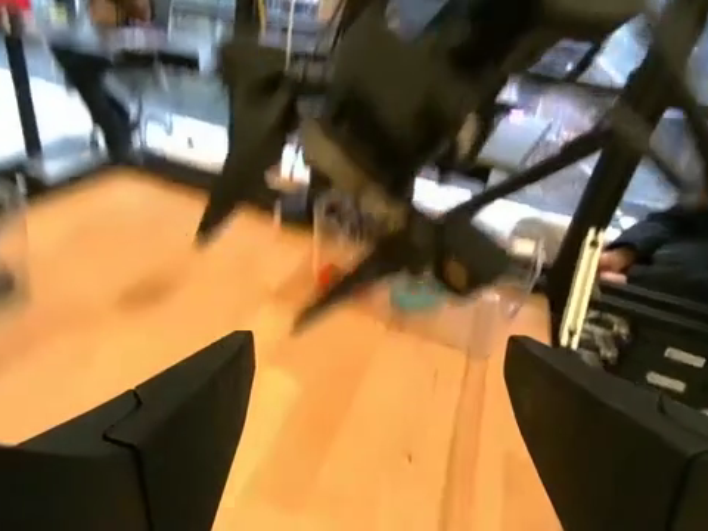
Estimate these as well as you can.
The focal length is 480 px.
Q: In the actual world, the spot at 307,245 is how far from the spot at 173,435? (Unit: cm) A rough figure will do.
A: About 63cm, straight-line.
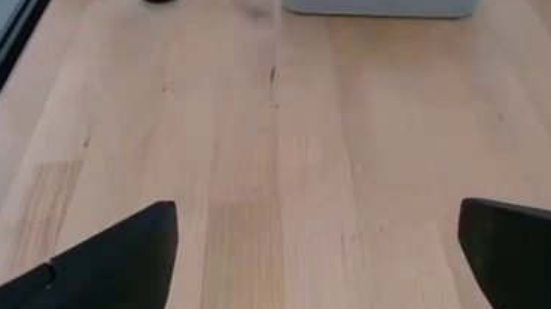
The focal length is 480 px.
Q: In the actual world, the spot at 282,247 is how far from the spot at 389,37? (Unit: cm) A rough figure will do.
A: About 22cm, straight-line.
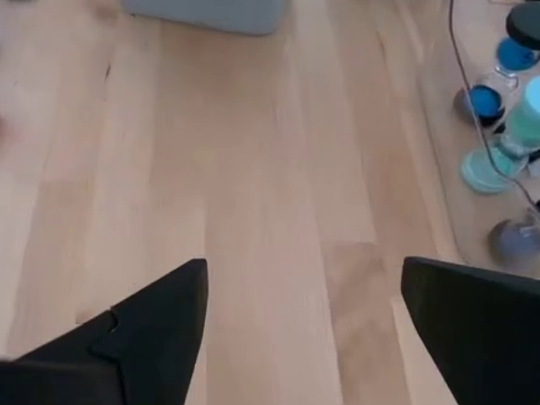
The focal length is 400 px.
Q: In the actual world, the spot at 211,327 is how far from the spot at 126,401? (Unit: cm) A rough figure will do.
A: About 24cm, straight-line.
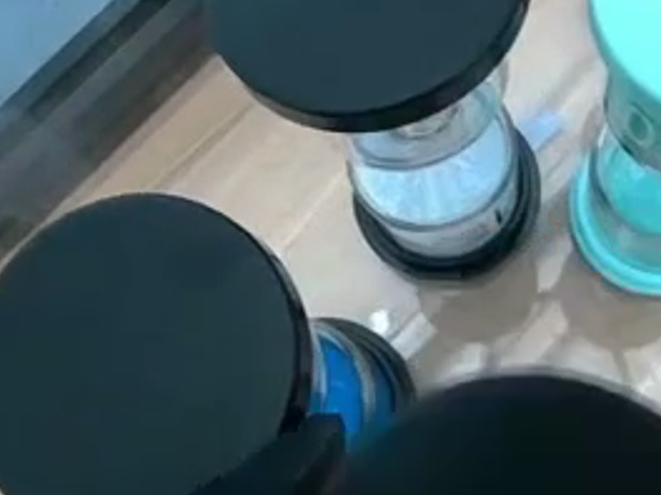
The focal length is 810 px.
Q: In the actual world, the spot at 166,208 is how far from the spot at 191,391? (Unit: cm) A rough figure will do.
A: About 2cm, straight-line.
